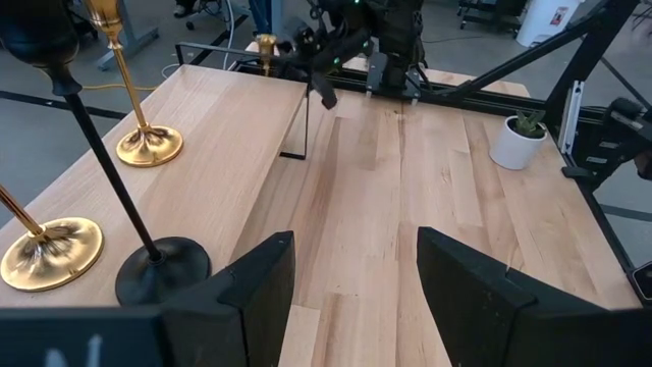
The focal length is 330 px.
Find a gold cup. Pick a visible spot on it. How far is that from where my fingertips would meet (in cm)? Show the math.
Where the fingertips would meet: at (359, 244), depth ≈ 11.0 cm
Gold cup: at (53, 254), depth ≈ 26.1 cm
Ahead = object depth − fingertip depth = 26.1 − 11.0 = 15.1 cm
Right of the fingertips ≈ -23.0 cm
Down from the fingertips ≈ 3.5 cm
Distance = √(ahead² + right² + down²) = √(15.1² + (-23.0)² + 3.5²) = 27.7 cm
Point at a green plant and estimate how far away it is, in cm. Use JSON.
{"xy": [528, 128], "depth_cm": 59.6}
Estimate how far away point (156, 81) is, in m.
2.29
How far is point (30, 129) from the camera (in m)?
1.83
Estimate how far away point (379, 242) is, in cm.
48.6
